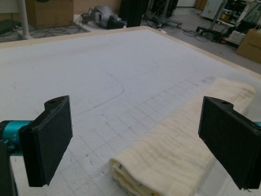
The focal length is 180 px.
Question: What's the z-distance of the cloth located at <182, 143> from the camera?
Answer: About 196 mm

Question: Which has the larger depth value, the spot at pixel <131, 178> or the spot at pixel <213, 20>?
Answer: The spot at pixel <213, 20>

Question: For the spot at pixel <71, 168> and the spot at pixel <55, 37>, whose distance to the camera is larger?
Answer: The spot at pixel <55, 37>

